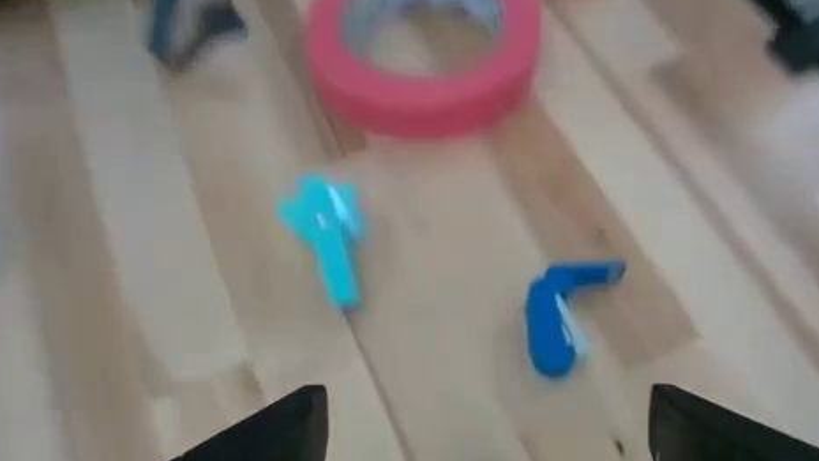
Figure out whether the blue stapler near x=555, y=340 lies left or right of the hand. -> Right.
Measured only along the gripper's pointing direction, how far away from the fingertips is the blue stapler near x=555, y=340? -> 11.0 centimeters.
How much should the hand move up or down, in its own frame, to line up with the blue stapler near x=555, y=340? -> Down: 3.2 centimeters.
